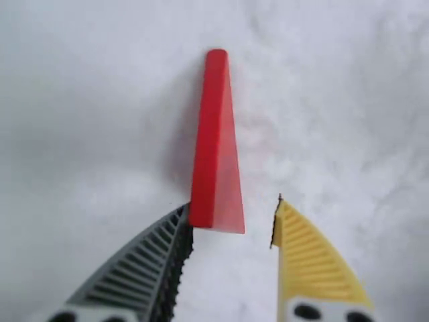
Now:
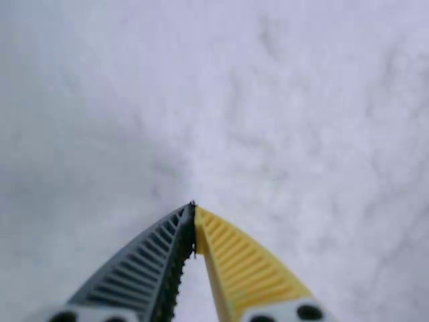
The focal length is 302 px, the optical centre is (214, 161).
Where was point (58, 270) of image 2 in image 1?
[100, 252]
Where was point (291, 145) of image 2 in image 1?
[289, 118]
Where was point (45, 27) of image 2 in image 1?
[31, 45]
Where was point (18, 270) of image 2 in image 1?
[65, 257]
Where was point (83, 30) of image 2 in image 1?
[70, 42]
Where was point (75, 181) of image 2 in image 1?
[97, 180]
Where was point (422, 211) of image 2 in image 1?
[413, 156]
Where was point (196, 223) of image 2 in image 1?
moved
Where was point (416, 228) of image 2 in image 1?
[408, 170]
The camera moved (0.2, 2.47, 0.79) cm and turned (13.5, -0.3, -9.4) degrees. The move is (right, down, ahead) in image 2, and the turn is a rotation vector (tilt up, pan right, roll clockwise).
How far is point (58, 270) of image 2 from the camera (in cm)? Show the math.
In image 1: (100, 252)
Lens distortion: small
With the camera's turn undone = (100, 252) rotated by (-13.5, 0.3, 9.4) degrees = (70, 314)
Shift in y = 314 − 270 = 44 px
Pixels from centre = 314 − 161 = 153 px
Depth = (focal length × move down − pixels from centre × move ahead) / shift = (302 × 2.47 − 153 × 0.79) / 44 = (745.94 − 120.87) / 44 = 625.07 / 44 = 14.2 cm
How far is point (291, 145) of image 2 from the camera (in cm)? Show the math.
In image 1: (289, 118)
Lens distortion: small
With the camera's turn undone = (289, 118) rotated by (-13.5, 0.3, 9.4) degrees = (291, 202)
Shift in y = 202 − 145 = 57 px
Pixels from centre = 202 − 161 = 41 px
Depth = (focal length × move down − pixels from centre × move ahead) / shift = (302 × 2.47 − 41 × 0.79) / 57 = (745.94 − 32.39) / 57 = 713.55 / 57 = 12.5 cm
